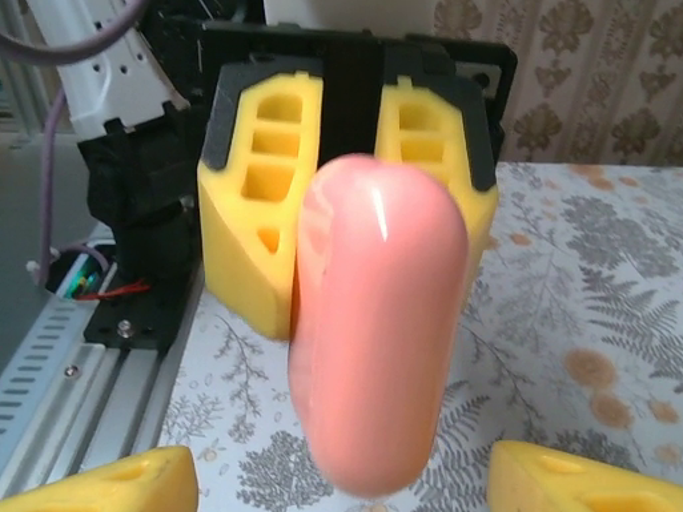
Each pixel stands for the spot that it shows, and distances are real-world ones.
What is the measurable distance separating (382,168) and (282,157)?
0.039 meters

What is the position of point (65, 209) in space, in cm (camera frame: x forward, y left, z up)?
(56.4, 30.1, 5.1)

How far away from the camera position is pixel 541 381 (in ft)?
1.296

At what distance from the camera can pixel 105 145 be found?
0.372 m

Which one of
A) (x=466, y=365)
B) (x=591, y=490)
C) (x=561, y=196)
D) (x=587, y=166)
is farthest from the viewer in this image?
(x=587, y=166)

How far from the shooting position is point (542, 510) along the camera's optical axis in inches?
2.79

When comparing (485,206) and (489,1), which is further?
(489,1)

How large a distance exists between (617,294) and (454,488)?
0.267 metres

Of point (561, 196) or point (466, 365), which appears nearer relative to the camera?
point (466, 365)

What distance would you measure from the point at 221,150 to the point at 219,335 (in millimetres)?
328

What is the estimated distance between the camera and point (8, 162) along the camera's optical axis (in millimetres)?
644

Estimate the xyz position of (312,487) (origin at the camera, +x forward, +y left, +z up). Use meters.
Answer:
(0.321, 0.018, -0.145)

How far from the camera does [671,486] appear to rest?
0.071 m

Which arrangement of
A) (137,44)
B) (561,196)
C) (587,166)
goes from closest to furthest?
(137,44) → (561,196) → (587,166)

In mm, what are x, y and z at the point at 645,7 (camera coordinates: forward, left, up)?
(651, -377, 309)

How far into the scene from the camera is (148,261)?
1.423 ft

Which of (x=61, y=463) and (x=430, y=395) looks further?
(x=61, y=463)

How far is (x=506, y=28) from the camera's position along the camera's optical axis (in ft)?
2.182

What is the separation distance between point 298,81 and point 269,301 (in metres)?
0.061

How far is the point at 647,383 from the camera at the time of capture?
396 millimetres

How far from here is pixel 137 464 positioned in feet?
0.268

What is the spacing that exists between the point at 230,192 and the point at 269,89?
3.4 cm

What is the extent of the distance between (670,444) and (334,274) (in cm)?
37.9
